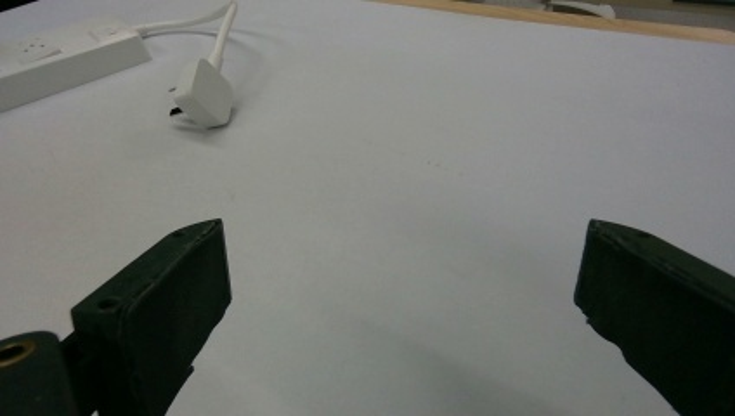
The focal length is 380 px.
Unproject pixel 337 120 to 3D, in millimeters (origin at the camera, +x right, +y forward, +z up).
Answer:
(-20, 258, 60)

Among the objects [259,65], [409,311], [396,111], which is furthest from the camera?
[259,65]

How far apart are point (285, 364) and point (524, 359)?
8.9 cm

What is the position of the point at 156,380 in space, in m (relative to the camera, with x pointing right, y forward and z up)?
(-0.036, 0.063, -0.029)

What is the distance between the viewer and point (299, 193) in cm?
20.9

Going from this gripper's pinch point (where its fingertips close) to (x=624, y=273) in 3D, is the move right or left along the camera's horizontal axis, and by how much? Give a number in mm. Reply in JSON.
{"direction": "right", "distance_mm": 43}

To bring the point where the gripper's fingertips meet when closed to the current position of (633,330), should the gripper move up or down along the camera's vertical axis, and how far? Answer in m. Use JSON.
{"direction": "down", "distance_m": 0.018}

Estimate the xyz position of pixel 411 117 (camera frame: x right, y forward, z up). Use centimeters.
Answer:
(3.0, 25.4, 6.1)

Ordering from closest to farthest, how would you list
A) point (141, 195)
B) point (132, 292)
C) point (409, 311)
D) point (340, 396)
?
point (132, 292)
point (340, 396)
point (409, 311)
point (141, 195)

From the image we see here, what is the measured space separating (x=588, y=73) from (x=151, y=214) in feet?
1.020

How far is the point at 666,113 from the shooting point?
23.7 cm

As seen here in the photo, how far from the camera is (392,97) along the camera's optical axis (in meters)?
0.274

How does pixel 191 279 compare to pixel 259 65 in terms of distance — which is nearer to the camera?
pixel 191 279

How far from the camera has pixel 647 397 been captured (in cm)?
12.6

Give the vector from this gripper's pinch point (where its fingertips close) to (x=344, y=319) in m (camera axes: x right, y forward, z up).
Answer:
(-0.018, 0.042, -0.039)

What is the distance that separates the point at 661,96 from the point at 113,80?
0.428 metres

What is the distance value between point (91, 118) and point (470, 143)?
27.8 cm

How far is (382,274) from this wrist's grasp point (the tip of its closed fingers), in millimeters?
61

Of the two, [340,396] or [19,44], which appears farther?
[19,44]

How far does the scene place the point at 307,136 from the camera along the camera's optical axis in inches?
9.74

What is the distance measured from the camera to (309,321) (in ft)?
0.507

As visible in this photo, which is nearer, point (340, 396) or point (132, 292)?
point (132, 292)

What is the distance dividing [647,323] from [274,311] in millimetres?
129

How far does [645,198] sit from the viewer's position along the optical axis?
0.617 ft

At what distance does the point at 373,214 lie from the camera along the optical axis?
0.638 feet

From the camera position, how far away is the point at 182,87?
9.33 inches

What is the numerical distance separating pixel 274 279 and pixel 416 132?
0.427ft
